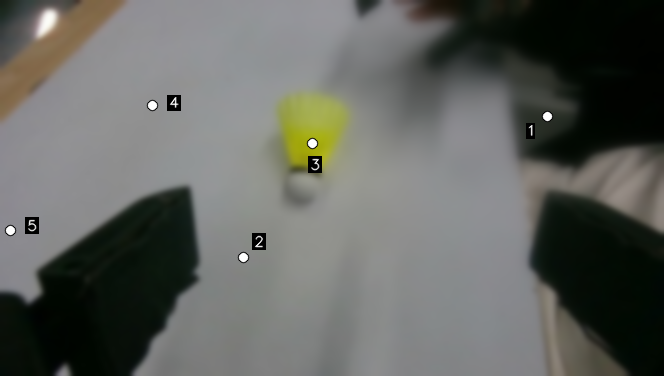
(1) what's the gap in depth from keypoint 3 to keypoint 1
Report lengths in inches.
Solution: Looks like 42.1 inches.
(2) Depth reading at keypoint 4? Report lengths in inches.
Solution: Its depth is about 13.8 inches.
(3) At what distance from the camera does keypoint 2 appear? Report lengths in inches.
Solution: I'd estimate 10.2 inches.
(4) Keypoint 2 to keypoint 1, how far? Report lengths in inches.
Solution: My estimate is 57.8 inches.
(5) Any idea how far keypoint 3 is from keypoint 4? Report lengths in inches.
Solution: Looks like 7.6 inches.
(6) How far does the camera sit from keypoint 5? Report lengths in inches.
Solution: Depth: 10.5 inches.
